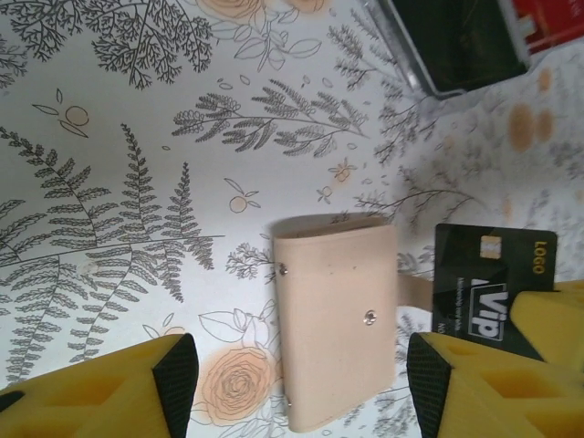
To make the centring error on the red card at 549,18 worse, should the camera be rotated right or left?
Left.
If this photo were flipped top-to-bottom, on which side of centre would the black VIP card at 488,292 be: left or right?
Right.
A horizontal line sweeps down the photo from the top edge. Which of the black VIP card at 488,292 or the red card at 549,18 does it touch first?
The red card.
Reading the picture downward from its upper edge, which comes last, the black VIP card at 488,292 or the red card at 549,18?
The black VIP card.
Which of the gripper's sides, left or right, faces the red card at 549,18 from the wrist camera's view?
Right.
